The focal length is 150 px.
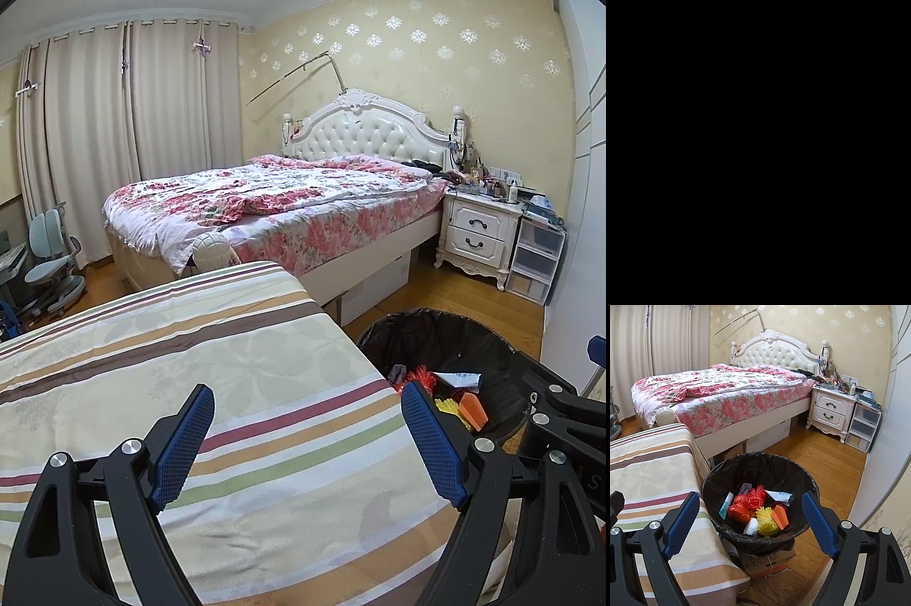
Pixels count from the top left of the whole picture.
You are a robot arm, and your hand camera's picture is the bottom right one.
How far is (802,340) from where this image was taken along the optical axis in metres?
1.704

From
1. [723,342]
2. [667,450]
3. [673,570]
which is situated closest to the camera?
[673,570]

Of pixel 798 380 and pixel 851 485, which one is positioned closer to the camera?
pixel 851 485

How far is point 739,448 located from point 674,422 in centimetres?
60.9

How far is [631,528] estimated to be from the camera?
149 millimetres

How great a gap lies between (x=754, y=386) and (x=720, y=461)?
59.2 cm

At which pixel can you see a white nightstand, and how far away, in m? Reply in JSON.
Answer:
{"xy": [831, 412], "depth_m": 1.576}

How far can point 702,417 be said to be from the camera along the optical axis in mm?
751

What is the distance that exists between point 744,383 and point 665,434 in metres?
0.779

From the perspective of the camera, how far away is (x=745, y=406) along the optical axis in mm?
966

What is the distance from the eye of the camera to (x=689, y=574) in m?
0.127

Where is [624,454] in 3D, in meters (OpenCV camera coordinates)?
(-0.359, -0.002, 0.288)

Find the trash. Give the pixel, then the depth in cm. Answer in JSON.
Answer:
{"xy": [758, 510], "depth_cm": 37.4}

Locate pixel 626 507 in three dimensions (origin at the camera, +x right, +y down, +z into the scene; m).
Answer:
(-0.225, 0.089, 0.175)

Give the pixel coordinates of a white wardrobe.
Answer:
(901, 417)

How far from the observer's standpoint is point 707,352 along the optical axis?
8.526ft

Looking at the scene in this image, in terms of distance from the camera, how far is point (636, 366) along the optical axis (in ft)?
5.387

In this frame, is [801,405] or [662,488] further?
[801,405]

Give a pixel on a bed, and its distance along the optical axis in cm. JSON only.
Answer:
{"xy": [726, 397], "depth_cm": 81.9}

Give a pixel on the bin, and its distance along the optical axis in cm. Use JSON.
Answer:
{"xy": [811, 485], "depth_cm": 36.0}

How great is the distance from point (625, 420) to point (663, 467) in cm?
298.7

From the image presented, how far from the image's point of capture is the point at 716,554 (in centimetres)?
16.0

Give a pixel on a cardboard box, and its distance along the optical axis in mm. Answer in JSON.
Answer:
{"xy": [766, 559], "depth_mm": 420}
